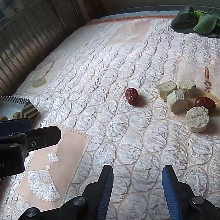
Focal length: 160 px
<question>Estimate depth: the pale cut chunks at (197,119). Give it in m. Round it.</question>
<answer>0.16 m</answer>
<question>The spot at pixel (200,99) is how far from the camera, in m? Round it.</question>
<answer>0.18 m</answer>
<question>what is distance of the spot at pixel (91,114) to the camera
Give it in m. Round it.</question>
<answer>0.25 m</answer>
